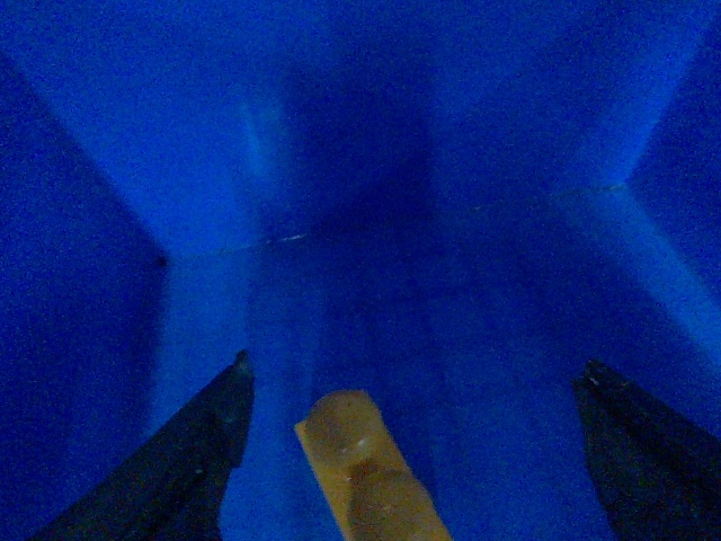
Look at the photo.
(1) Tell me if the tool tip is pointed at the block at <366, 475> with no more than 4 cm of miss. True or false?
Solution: false
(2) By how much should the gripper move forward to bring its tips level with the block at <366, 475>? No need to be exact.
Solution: 0.02 m
